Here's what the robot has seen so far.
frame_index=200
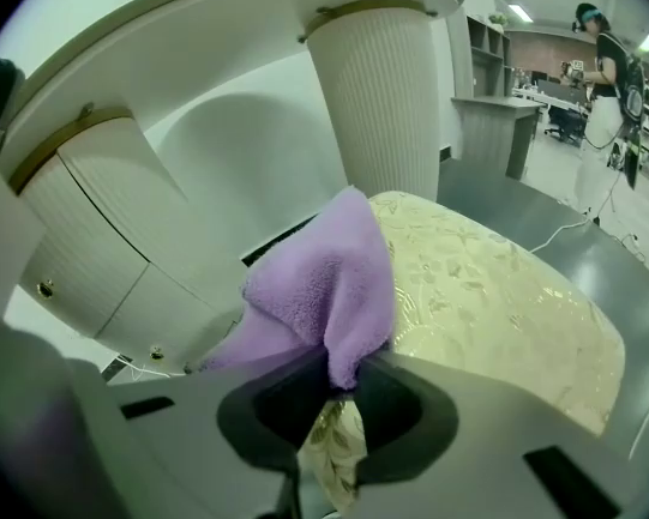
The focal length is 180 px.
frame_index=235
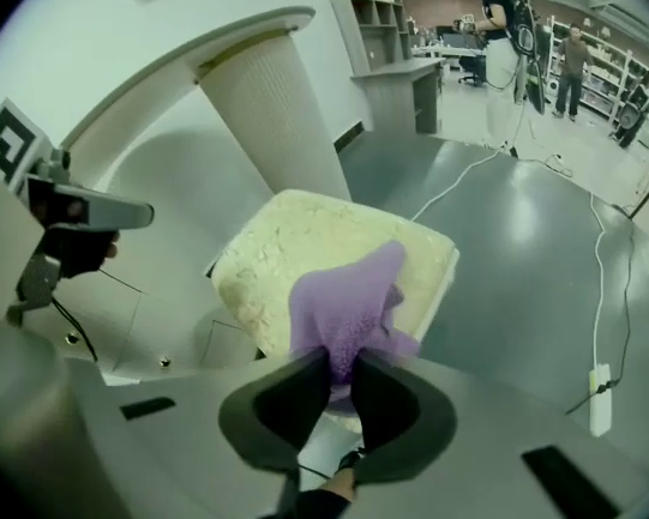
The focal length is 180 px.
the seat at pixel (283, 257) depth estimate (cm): 25.7
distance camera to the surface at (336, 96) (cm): 97.7
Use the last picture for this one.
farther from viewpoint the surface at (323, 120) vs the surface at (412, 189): surface at (412, 189)
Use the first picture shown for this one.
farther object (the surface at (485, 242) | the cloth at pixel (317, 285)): surface at (485, 242)
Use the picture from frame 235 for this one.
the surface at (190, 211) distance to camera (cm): 72.4
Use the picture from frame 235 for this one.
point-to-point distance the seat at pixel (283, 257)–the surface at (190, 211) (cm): 75.8
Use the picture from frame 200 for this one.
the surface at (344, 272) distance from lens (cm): 10.6
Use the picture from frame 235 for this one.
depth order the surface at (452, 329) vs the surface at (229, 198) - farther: surface at (229, 198)
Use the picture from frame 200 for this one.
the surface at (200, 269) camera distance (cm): 35.7
